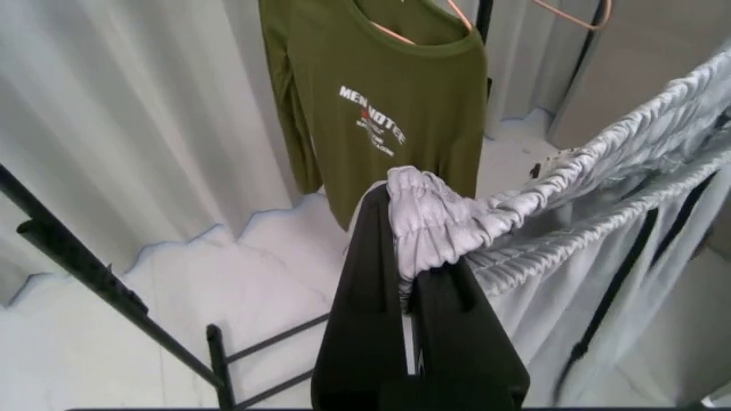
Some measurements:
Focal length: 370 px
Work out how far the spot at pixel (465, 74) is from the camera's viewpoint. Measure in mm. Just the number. 447
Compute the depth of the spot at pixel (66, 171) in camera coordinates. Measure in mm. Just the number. 1035
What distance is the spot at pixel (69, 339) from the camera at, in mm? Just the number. 1154
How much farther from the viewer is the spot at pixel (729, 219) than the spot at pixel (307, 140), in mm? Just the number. 429
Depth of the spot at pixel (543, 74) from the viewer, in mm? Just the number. 1605
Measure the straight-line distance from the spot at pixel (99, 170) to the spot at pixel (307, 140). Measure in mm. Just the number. 770
